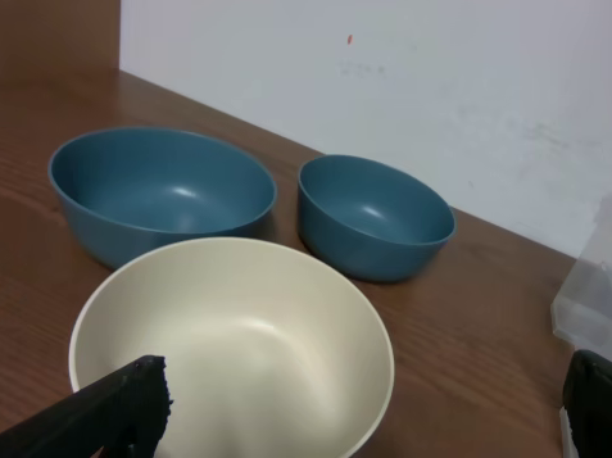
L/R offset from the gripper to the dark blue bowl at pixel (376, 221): Right by 2.1 cm.
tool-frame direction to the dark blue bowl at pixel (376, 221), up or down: Down.
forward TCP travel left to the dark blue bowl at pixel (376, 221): 37.5 cm.
